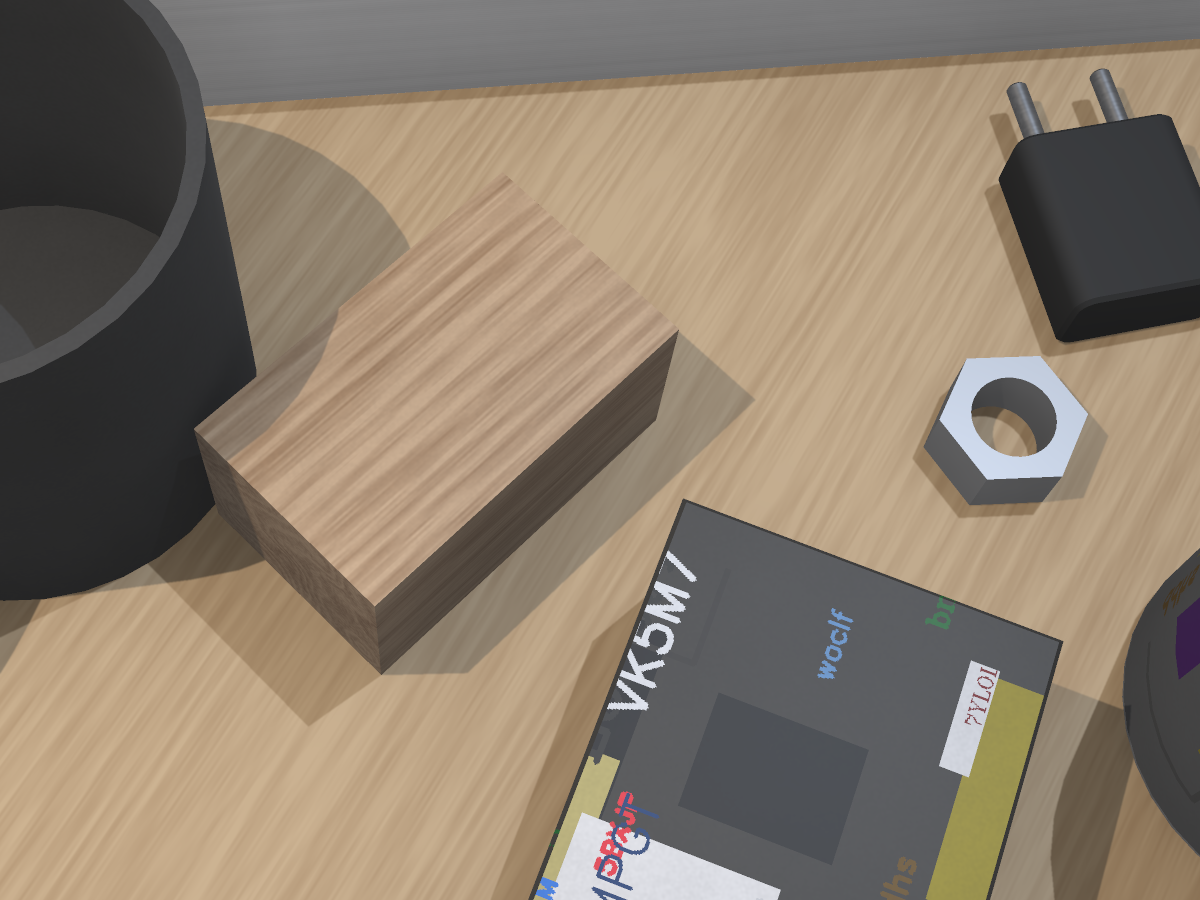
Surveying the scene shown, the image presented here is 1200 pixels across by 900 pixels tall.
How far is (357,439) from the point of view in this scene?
0.33 metres

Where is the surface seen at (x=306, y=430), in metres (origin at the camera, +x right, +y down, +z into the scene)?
(-0.051, -0.003, 0.328)

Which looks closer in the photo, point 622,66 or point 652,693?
point 652,693

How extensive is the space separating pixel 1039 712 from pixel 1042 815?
0.163ft

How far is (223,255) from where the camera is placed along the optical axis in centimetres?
31.6

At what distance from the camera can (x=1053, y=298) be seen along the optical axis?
38.5 centimetres

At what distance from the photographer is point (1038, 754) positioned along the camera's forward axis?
356mm

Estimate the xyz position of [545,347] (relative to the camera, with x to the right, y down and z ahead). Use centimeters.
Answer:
(-1.0, -1.8, 33.7)

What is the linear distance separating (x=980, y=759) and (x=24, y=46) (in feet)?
0.66

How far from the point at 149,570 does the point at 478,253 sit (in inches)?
3.40

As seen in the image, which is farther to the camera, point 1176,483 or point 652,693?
point 1176,483

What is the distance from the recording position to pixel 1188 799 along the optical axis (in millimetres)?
337

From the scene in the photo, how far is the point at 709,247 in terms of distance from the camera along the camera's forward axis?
394 mm

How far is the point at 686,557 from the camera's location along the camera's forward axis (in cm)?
31.6

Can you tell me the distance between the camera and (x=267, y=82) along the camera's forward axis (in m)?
0.39

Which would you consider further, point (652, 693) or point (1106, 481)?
point (1106, 481)

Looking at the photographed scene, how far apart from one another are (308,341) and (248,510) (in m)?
0.03
